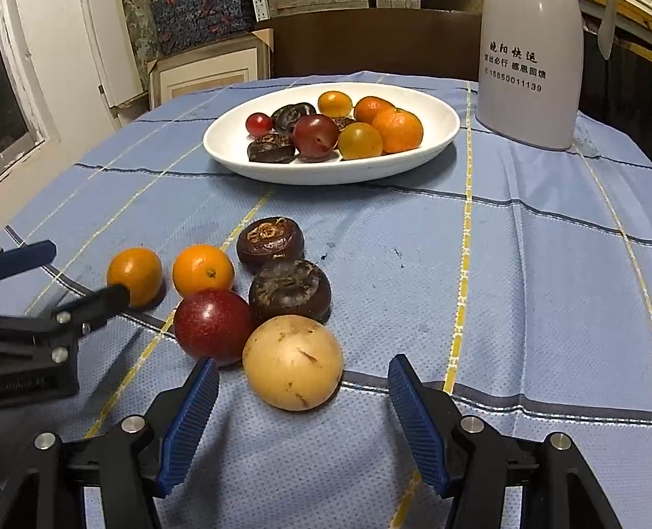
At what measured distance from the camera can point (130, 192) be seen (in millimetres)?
307

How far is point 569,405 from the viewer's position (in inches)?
4.48

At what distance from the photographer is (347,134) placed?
0.812ft

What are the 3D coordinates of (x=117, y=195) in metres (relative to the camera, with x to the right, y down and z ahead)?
(-0.235, -0.082, 0.309)

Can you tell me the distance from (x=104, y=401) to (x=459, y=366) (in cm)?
18.7

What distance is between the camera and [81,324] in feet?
0.379

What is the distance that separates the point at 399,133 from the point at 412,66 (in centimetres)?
92.5

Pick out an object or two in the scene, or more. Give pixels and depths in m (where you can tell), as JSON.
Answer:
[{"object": "red fruit", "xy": [213, 324], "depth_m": 0.133}, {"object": "white plate", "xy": [440, 121], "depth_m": 0.297}, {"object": "yellow fruit", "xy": [293, 362], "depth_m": 0.119}, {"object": "tall white jug", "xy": [532, 31]}]

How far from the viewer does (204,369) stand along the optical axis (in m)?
0.100

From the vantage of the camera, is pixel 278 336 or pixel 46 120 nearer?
pixel 278 336

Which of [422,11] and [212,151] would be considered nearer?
[212,151]

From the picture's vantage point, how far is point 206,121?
0.448 metres

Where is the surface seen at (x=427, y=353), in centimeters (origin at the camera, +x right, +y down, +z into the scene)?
(4.9, 4.2, 14.8)

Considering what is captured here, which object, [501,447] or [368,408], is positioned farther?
[368,408]

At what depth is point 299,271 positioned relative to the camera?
16.5 centimetres

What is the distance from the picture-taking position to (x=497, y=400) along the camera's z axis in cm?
12.4

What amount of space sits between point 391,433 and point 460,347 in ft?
0.181

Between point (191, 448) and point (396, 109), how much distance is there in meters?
0.278
